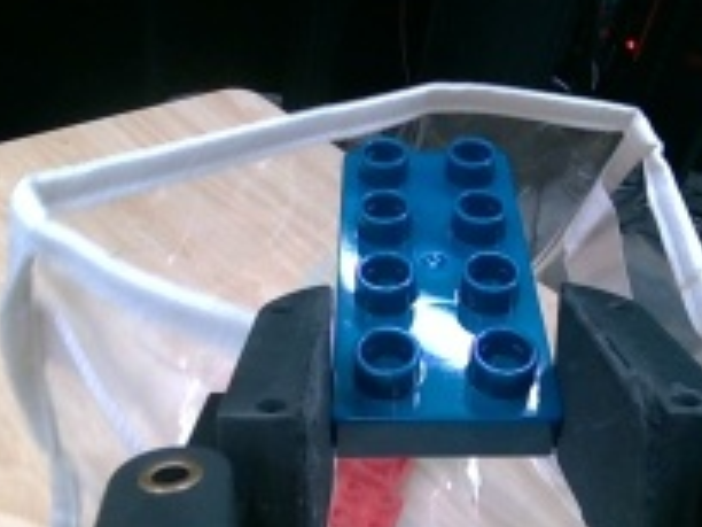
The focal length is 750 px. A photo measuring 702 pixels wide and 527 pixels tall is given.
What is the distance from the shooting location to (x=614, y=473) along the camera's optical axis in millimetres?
79

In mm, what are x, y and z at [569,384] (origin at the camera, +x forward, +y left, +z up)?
(93, -28, -15)

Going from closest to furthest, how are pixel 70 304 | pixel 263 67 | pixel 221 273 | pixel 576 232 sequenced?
1. pixel 70 304
2. pixel 576 232
3. pixel 221 273
4. pixel 263 67

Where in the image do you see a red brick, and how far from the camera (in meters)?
(366, 508), 0.339 meters

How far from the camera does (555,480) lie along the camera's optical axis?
1.278ft

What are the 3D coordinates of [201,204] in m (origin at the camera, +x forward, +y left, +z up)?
(0.543, 0.106, 0.041)

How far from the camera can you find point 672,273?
25.2 centimetres

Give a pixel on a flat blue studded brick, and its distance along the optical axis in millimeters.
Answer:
(438, 294), 118 millimeters

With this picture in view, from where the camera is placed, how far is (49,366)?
8.32 inches

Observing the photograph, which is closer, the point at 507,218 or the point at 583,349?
the point at 583,349

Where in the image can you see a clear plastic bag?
(173, 180)

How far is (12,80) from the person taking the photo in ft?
4.590

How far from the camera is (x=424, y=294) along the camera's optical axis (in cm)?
11.8

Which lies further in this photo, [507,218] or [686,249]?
[686,249]

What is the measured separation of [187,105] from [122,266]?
51.5 cm

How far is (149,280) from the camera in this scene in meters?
0.165

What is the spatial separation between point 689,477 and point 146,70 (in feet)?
5.318

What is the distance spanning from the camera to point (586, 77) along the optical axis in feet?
6.437

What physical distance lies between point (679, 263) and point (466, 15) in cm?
148.1

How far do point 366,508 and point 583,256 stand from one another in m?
0.149
